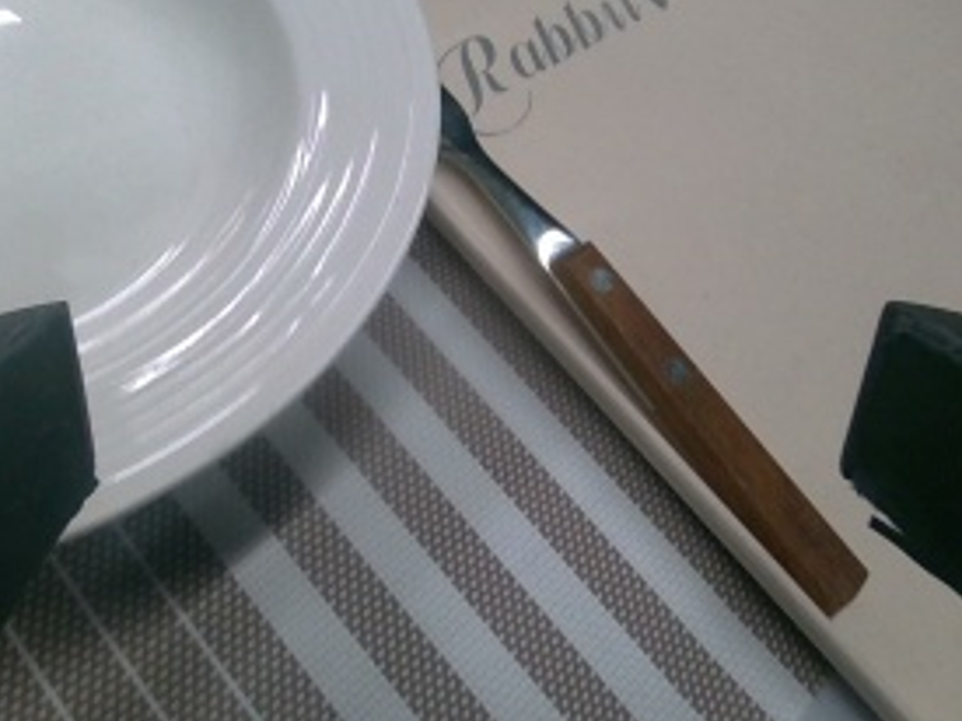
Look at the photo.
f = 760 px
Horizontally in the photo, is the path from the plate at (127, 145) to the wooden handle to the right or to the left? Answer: Right.
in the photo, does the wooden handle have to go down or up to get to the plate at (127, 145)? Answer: Up.
